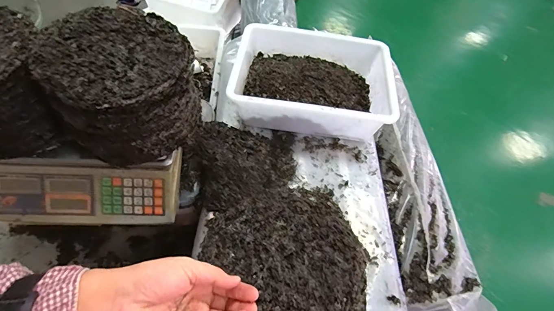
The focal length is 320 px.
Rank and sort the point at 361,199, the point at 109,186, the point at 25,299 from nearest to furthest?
the point at 25,299 < the point at 109,186 < the point at 361,199

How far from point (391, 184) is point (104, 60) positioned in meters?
0.62

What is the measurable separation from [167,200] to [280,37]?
1.645 feet

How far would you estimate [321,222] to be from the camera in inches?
17.37

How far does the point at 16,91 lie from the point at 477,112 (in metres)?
2.26

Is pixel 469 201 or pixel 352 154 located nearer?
pixel 352 154

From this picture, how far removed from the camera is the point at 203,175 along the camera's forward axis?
64.6cm

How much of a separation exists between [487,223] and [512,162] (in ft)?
1.81

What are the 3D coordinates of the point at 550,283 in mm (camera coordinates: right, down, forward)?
(1221, 572, 1414)

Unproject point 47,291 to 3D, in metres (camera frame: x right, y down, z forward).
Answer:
(-0.202, 0.119, 0.278)

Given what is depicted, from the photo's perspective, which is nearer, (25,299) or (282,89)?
(25,299)

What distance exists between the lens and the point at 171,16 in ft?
3.65

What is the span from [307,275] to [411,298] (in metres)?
0.31

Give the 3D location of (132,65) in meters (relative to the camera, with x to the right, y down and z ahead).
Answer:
(-0.208, -0.130, 0.458)

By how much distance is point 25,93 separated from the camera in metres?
0.46

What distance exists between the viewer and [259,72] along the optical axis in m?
0.77

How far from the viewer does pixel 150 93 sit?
43.6 cm

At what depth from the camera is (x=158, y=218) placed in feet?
1.91

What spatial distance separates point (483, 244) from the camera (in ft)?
4.64

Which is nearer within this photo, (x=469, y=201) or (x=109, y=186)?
(x=109, y=186)

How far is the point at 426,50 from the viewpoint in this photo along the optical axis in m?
2.33

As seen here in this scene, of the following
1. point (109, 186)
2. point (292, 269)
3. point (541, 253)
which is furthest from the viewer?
point (541, 253)

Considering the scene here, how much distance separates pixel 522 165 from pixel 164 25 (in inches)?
79.79
